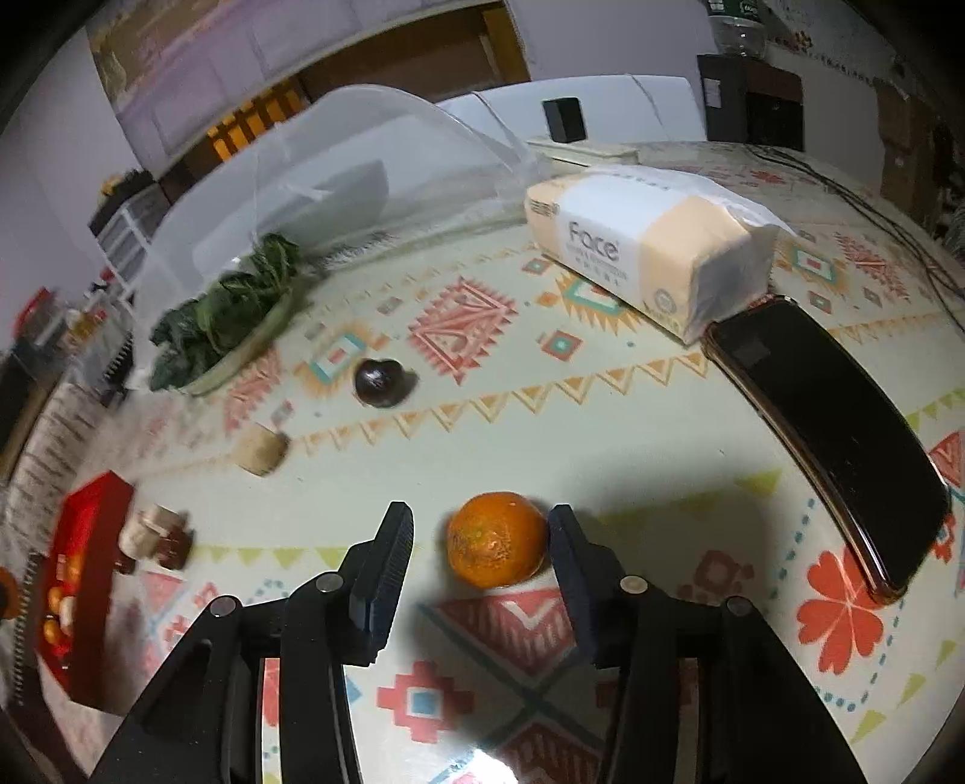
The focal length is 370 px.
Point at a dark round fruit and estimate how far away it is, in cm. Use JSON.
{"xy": [380, 379], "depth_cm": 18.8}
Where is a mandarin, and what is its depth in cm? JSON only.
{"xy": [497, 534], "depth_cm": 10.6}
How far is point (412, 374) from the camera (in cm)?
21.1
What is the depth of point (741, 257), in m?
0.134
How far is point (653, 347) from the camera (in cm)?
17.3
